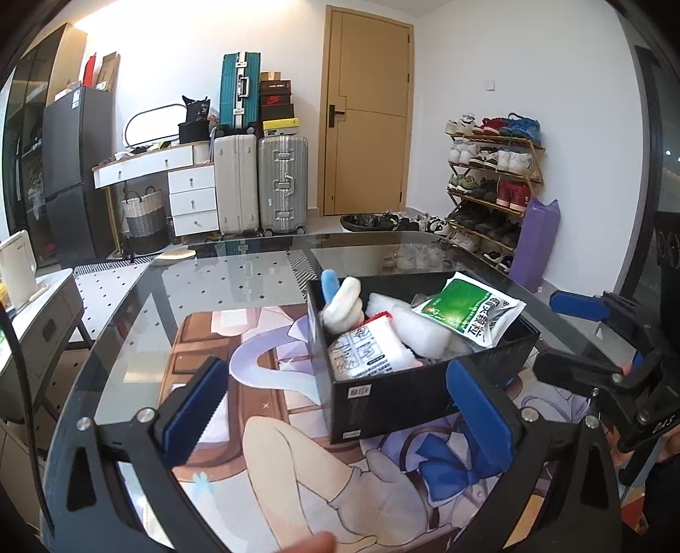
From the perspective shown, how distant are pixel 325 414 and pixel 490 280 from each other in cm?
42.0

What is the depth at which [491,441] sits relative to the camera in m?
0.064

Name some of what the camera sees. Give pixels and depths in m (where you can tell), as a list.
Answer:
- anime-print mat [298,447]: 0.160 m
- shoe rack [493,183]: 1.383 m
- white printed packet [366,351]: 0.165 m
- glass table [238,277]
- black open box [395,396]: 0.147 m

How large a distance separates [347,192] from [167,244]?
65.49 inches

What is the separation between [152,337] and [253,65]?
1.875 m

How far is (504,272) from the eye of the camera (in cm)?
133.7

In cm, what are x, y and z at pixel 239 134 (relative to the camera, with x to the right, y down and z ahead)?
(-68.0, -101.6, 148.3)

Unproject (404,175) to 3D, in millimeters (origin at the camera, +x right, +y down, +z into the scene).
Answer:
(683, -1111, 2471)

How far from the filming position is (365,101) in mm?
1975

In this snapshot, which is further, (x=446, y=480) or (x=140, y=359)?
(x=140, y=359)

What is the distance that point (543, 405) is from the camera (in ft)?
0.583

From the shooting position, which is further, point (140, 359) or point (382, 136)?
point (382, 136)

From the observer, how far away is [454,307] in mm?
193

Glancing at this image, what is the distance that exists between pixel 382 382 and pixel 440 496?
10.1cm

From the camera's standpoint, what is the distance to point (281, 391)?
0.673ft

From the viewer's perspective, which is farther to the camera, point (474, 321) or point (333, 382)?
point (474, 321)

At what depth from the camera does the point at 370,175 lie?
2.378 metres

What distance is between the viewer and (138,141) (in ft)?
4.689
